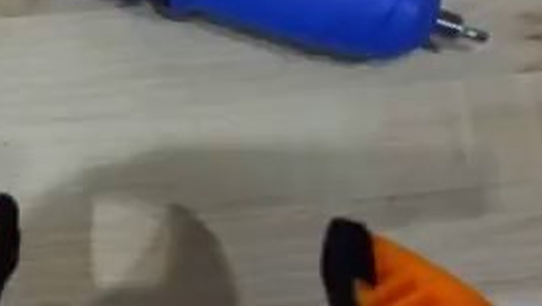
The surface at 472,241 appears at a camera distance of 12.5 inches.
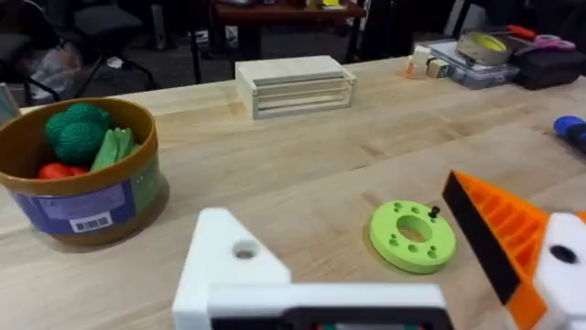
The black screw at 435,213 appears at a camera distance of 14.5 inches.
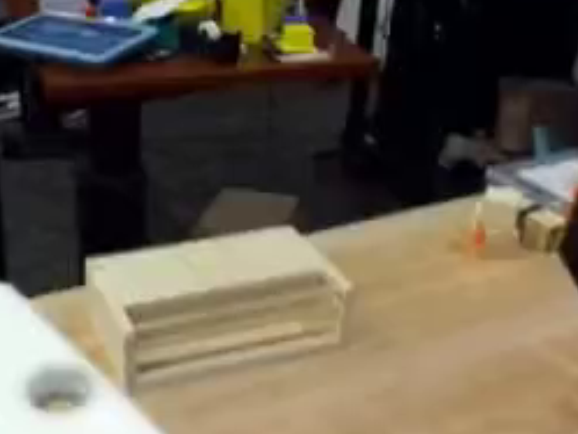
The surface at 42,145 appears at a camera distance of 121.0 inches.
